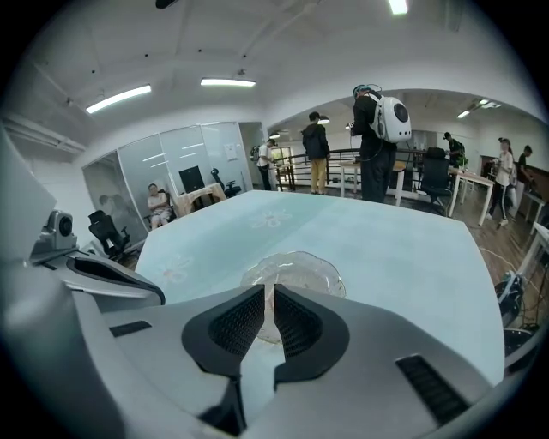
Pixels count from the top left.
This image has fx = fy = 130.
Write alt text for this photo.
Fisheye view of a gripper over a clear scalloped dish on a pale blue table, with people in the room behind.
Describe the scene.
A gripper with black fingertips reaches over a pale blue tabletop towards a clear dish with a scalloped rim. Behind it is a white-walled room with ceiling lights, desks, office chairs and glass panels. Several people are standing around, one wearing a white backpack, and another is seated on the left.
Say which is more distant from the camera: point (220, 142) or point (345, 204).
Point (220, 142)
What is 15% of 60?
15% of 60 is 9.
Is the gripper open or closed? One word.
Closed
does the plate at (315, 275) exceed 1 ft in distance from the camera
No
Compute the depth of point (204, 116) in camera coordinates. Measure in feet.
8.2 ft
